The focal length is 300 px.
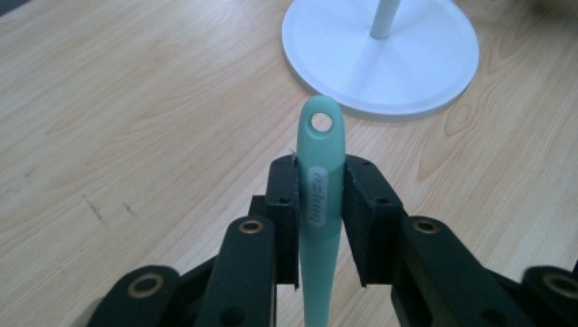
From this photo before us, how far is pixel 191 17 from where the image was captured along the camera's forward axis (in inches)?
13.12

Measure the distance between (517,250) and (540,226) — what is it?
0.03m

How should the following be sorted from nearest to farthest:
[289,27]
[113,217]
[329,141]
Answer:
1. [329,141]
2. [113,217]
3. [289,27]

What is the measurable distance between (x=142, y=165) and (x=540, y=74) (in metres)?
0.40

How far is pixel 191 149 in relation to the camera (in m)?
0.26

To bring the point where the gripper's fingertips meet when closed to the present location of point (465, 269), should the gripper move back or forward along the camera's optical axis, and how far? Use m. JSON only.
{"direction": "back", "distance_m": 0.055}

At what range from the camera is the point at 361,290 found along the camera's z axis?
8.25 inches

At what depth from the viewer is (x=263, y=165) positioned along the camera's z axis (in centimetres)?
25.1

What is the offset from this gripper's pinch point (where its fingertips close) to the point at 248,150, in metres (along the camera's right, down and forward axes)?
(-0.045, -0.017, 0.145)

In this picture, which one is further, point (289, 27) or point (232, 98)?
point (289, 27)

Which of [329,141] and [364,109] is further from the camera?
[364,109]

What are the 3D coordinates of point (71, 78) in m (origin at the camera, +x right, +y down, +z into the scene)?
(-0.216, -0.085, 0.292)

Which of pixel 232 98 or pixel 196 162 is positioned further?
pixel 232 98

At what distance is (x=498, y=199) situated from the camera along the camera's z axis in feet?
0.79

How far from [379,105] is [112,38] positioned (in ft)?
0.95

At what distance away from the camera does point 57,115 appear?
273 millimetres

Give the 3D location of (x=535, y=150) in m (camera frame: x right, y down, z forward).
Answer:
(0.221, -0.011, 0.262)

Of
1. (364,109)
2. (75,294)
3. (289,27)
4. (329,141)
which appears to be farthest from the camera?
(289,27)

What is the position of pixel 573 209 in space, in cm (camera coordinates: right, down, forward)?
(23.1, 3.7, 23.8)

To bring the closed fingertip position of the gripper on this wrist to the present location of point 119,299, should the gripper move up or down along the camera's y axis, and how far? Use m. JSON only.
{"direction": "down", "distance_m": 0.018}

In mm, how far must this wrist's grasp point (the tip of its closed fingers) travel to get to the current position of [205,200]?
149

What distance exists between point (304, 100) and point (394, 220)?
0.725ft

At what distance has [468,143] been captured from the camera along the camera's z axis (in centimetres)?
26.4

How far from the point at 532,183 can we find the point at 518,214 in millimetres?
35

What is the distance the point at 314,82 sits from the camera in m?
0.28

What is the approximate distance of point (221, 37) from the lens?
1.047 feet

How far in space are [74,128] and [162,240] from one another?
0.14m
